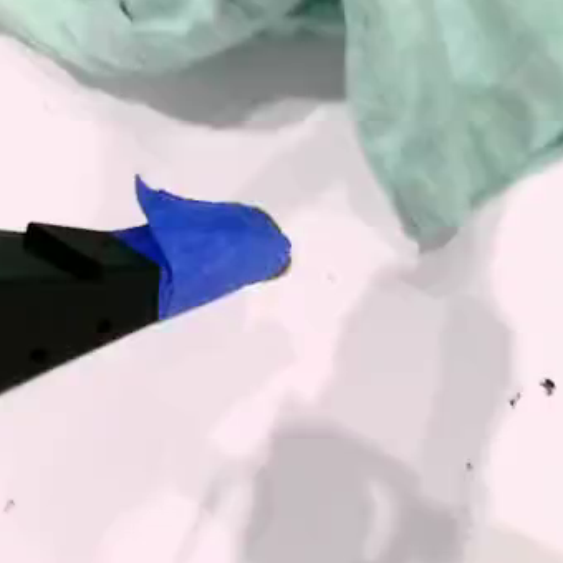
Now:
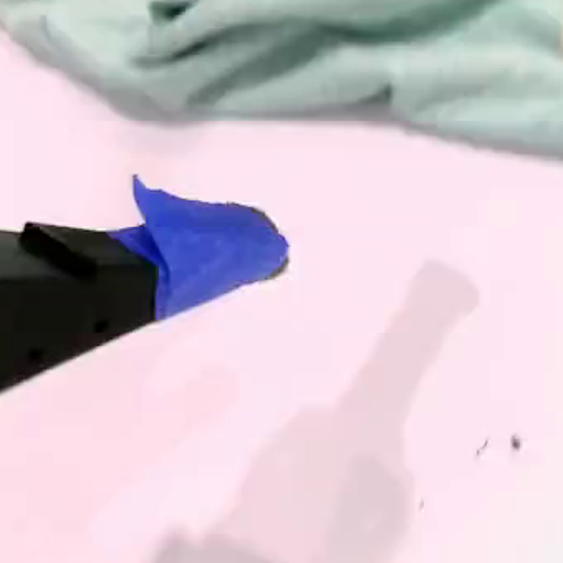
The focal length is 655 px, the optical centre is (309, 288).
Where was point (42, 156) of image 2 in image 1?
[34, 207]
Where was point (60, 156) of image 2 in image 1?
[50, 203]
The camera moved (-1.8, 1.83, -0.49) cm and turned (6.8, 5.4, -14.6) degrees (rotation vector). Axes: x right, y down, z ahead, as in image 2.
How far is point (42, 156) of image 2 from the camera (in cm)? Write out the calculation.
Same point in image 1: (34, 207)
Lens distortion: small
Corrected for the turn = (34, 207) rotated by (-6.8, -5.4, 14.6) degrees = (-16, 206)
Shift in x = -16 − 42 = -58 px
Pixels from centre = -16 − 309 = -325 px
Depth = (focal length × move right − pixels from centre × move ahead) / shift = (655 × (-1.8) − (-325) × (-0.49)) / (-58) = (-1179 − 159.25) / (-58) = -1338.25 / (-58) = 23.1 cm
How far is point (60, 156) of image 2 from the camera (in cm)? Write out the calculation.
Same point in image 1: (50, 203)
Lens distortion: small
Corrected for the turn = (50, 203) rotated by (-6.8, -5.4, 14.6) degrees = (2, 207)
Shift in x = 2 − 60 = -58 px
Pixels from centre = 2 − 309 = -307 px
Depth = (focal length × move right − pixels from centre × move ahead) / shift = (655 × (-1.8) − (-307) × (-0.49)) / (-58) = (-1179 − 150.43) / (-58) = -1329.43 / (-58) = 22.9 cm
